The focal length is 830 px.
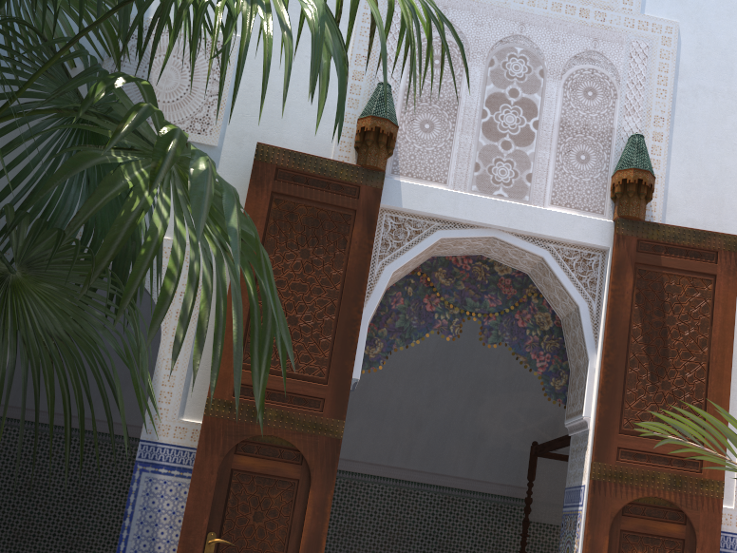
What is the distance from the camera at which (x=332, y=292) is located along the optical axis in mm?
3586

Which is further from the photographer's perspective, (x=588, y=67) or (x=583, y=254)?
(x=588, y=67)

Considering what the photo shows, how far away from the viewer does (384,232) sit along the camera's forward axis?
3787 mm

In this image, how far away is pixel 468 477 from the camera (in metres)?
6.21

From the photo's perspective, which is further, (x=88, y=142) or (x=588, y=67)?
(x=588, y=67)

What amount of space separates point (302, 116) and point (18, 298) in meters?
1.47

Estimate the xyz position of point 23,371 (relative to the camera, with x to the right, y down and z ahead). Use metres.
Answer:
(-1.43, 0.40, 3.47)

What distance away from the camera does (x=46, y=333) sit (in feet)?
11.1

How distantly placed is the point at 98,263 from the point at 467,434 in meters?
3.97

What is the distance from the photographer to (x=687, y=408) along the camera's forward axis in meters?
3.55

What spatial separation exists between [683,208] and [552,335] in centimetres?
86

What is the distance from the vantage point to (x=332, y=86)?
13.0 ft

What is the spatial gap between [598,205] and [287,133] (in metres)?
1.47

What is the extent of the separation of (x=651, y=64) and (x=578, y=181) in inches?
29.2

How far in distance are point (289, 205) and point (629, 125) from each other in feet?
5.53

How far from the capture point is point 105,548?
5.84 metres

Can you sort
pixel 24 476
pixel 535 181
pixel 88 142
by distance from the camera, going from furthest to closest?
1. pixel 24 476
2. pixel 535 181
3. pixel 88 142

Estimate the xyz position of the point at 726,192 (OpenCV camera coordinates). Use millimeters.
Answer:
(1715, -401, 4001)

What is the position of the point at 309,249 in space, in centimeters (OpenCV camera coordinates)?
(-25, -11, 362)

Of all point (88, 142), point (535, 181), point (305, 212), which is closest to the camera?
point (88, 142)

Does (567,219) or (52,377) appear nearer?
(52,377)

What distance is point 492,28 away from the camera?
4.13 m

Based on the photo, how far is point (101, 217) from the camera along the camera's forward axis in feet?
11.4
